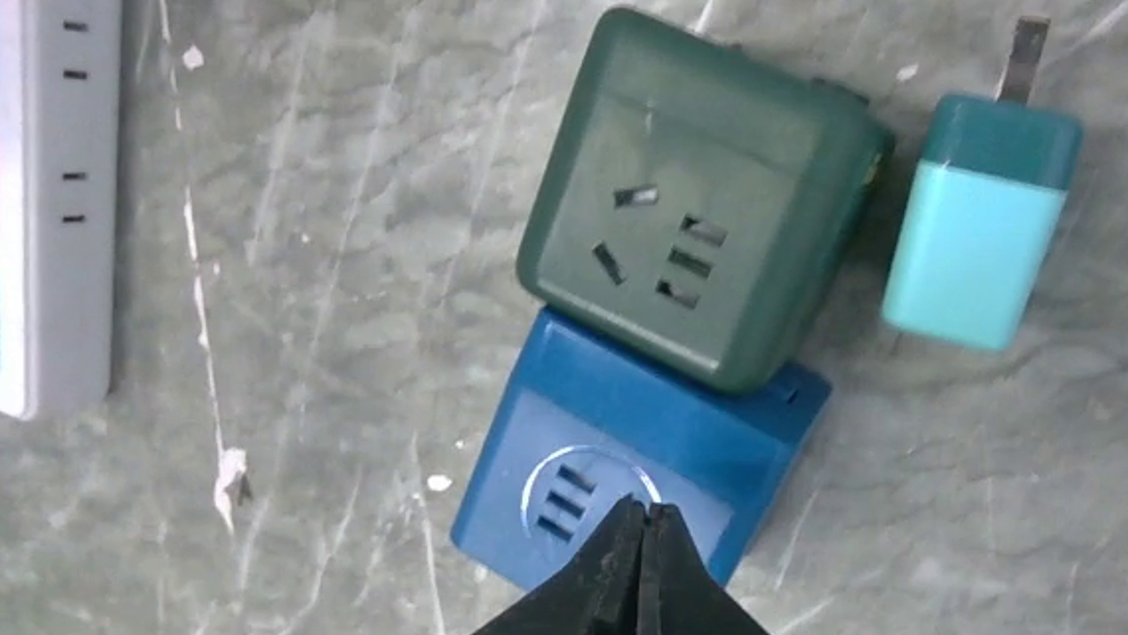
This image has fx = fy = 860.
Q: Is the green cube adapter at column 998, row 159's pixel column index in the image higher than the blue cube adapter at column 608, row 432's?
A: yes
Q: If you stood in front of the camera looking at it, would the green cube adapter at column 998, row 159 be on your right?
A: no
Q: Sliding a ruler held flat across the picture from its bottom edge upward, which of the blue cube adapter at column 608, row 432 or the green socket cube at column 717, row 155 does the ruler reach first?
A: the blue cube adapter
